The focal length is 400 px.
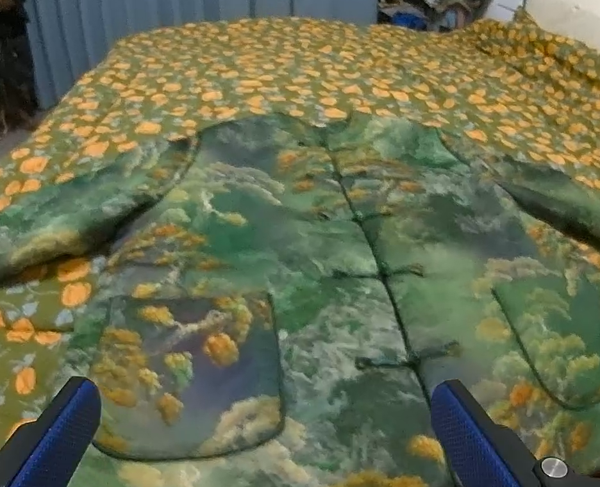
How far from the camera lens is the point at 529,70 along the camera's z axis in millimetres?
1169

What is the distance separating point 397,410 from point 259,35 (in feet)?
4.713

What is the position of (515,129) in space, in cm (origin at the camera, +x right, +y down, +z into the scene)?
(49.4, -26.4, 78.4)

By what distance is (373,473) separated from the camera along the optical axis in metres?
0.199

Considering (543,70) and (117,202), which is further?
(543,70)

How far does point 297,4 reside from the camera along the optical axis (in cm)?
212.2

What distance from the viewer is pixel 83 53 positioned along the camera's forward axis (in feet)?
6.680

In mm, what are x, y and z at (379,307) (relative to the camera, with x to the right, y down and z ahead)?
(65, 51, 312)

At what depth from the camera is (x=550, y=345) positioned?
27.9 centimetres

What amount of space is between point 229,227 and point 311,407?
0.723 feet

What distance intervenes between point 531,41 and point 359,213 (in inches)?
52.55

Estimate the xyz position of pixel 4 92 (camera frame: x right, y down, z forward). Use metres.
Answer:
(-1.720, -0.947, 1.747)

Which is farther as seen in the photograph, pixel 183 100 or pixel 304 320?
pixel 183 100

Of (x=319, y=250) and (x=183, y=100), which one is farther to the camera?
(x=183, y=100)

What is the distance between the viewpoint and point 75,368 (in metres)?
0.242

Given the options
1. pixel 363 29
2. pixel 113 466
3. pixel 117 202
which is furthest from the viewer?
pixel 363 29

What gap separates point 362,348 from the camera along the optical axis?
0.909 ft

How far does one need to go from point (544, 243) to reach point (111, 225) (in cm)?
49.1

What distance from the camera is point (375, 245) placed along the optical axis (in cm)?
38.4

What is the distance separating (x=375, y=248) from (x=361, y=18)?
2330 mm

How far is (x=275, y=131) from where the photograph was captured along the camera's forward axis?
58.1 cm

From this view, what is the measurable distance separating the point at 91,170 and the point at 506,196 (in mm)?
590

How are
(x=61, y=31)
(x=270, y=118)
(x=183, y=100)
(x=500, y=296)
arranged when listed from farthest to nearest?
(x=61, y=31) → (x=183, y=100) → (x=270, y=118) → (x=500, y=296)
